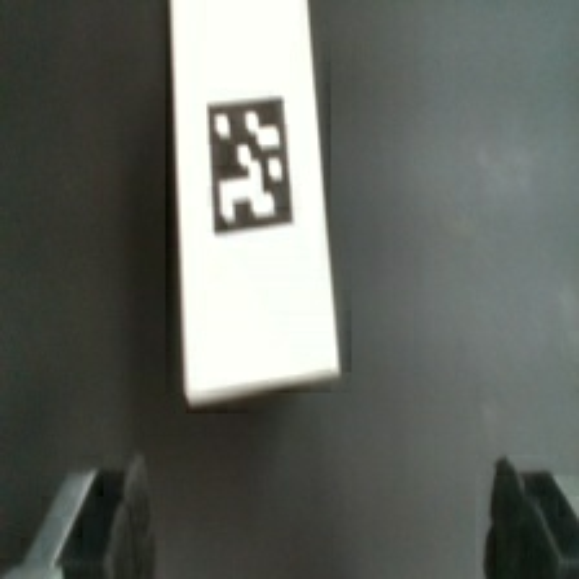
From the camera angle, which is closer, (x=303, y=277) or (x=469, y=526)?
(x=303, y=277)

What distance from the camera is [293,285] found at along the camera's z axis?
95 mm

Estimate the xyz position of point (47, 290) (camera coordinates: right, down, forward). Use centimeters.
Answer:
(-7.7, 0.1, 12.8)

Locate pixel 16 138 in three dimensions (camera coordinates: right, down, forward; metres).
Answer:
(-0.092, -0.027, 0.136)

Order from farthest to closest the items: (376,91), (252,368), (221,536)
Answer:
(376,91) → (221,536) → (252,368)

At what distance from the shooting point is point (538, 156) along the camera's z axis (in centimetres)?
14.9

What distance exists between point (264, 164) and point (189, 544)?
6.6cm

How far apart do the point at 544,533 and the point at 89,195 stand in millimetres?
134

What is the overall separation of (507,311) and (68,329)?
0.142 meters

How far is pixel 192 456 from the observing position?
12.3 cm

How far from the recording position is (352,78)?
0.149 metres

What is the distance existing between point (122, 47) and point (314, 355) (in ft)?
0.327

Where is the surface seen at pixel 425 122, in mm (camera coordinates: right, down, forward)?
(48, -33, 148)

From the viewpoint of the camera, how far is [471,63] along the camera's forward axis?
0.154m

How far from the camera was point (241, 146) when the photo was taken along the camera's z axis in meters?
0.099

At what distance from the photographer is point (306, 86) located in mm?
104

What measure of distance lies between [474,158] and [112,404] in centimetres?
13.0

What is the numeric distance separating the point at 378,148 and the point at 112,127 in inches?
3.61

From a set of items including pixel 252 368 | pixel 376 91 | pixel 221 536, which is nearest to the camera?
pixel 252 368

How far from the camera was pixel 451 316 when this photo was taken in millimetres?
136

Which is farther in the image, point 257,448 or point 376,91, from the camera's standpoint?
point 376,91

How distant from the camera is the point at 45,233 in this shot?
0.430 ft
